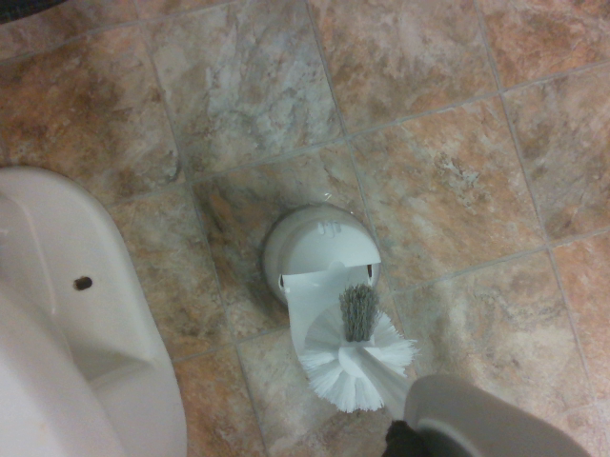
What's the distance from my viewpoint to point (x=147, y=318)?
611 millimetres
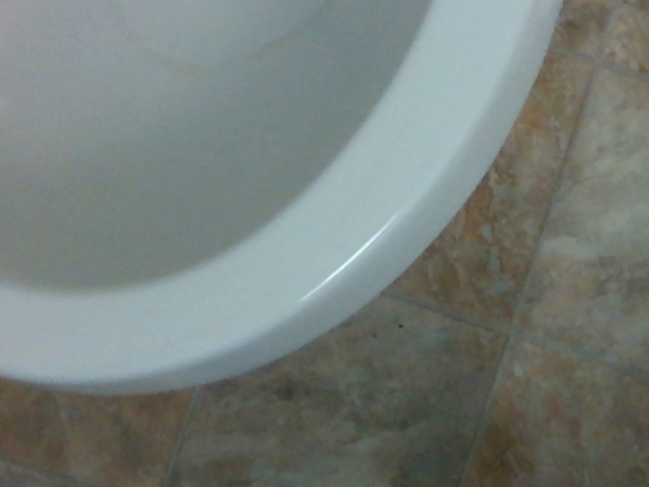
What's the distance from my viewpoint to the tiled floor at (x=639, y=422)?
846 millimetres
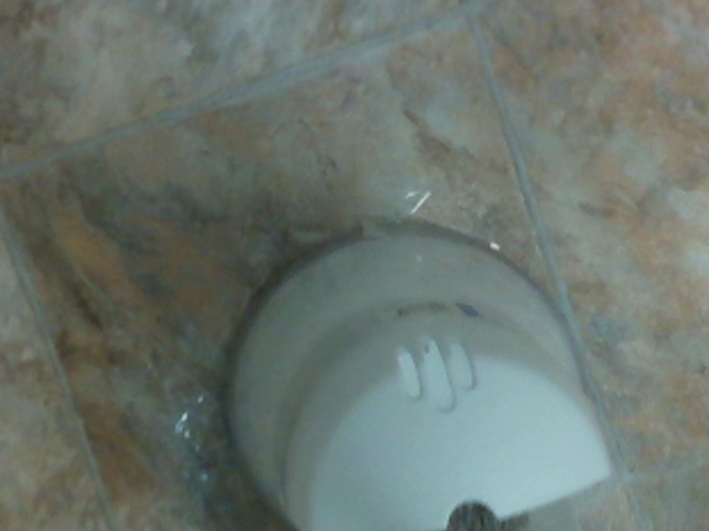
What's the distance from my viewpoint to point (x=634, y=197)?
485 millimetres
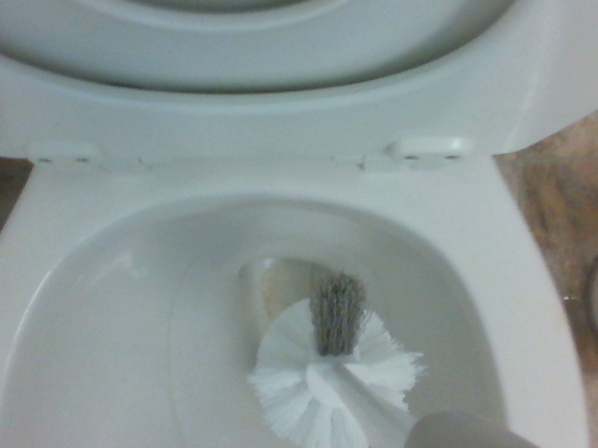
What's the distance from my viewpoint to point (x=48, y=354)?
497 millimetres
